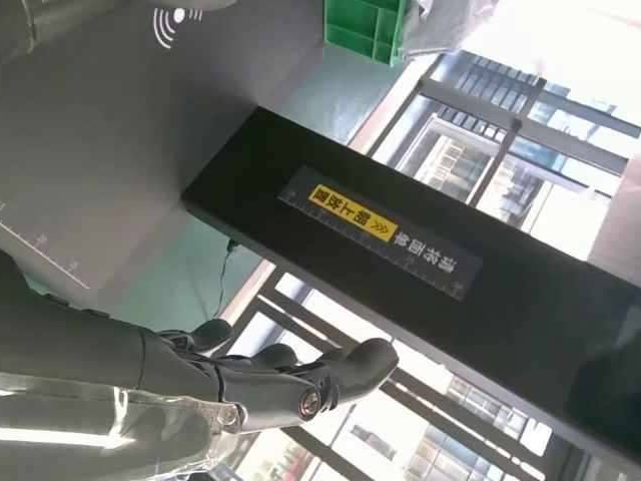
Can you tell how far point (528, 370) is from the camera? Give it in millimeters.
~348 mm
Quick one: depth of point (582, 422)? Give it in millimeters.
~333 mm
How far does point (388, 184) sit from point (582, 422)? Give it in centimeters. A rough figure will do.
~24 cm
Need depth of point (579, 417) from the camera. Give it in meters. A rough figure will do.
~0.33 m
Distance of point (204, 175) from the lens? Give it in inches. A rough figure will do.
~17 in
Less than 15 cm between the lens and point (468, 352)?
Nope
